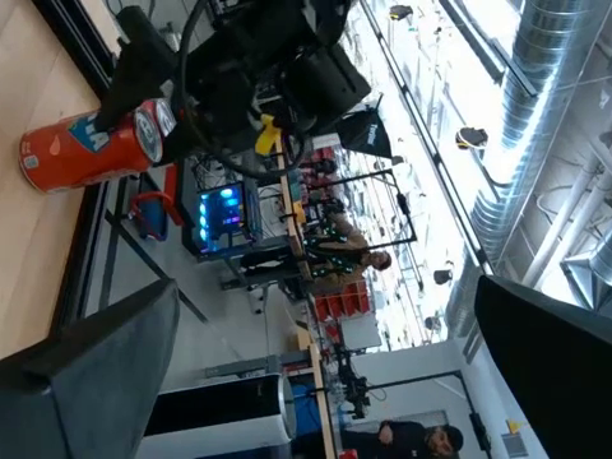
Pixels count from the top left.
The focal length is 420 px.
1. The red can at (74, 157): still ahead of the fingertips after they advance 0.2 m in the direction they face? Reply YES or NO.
YES
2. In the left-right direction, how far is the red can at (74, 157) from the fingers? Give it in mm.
left 206 mm
